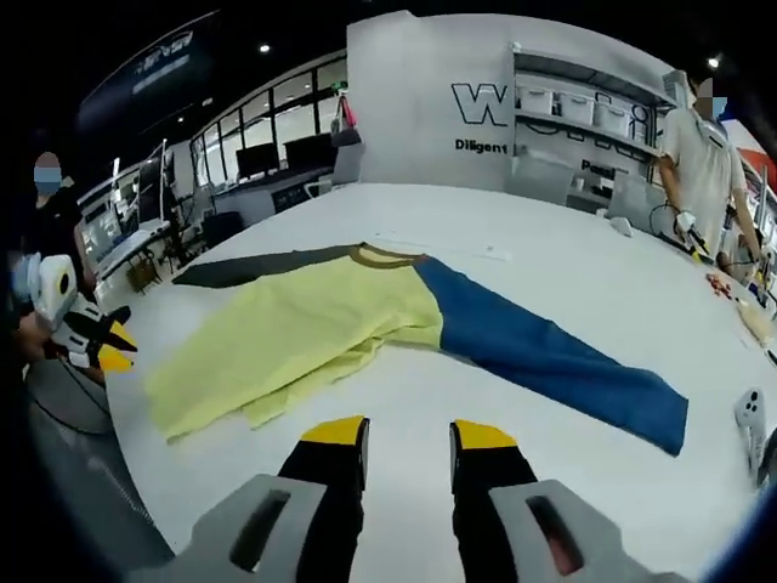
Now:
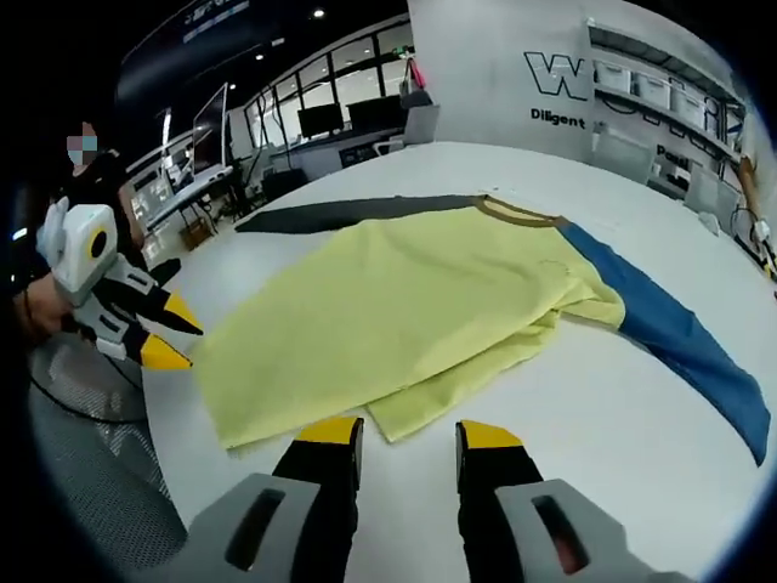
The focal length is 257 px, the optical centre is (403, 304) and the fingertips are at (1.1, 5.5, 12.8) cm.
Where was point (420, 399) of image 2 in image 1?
[269, 402]
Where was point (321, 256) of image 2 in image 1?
[228, 309]
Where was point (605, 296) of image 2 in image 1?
[428, 322]
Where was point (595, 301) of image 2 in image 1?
[411, 328]
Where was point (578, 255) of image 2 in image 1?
[423, 288]
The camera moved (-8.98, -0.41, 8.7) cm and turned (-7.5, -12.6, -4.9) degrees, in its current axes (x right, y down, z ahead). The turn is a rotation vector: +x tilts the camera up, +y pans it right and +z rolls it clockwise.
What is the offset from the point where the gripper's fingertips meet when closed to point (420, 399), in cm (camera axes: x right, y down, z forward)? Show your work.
Match in image 1: (269, 402)
Lens distortion: too large to triangulate
Depth ≈ 14.5 cm
Right of the camera ≈ 1.0 cm
Down from the camera ≈ 5.6 cm
Offset = (right, down, depth) - fingertips = (1.0, 5.6, 14.5) - (1.1, 5.5, 12.8) = (-0.1, 0.1, 1.7) cm
Between the fingers? no
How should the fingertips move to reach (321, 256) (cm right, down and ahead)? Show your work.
Match in image 1: (228, 309)
Lens distortion: too large to triangulate
Depth ≈ 28.0 cm
Right of the camera ≈ -9.4 cm
Down from the camera ≈ -5.4 cm
Offset = (right, down, depth) - fingertips = (-9.4, -5.4, 28.0) - (1.1, 5.5, 12.8) = (-10.5, -10.9, 15.2) cm
Between the fingers? no
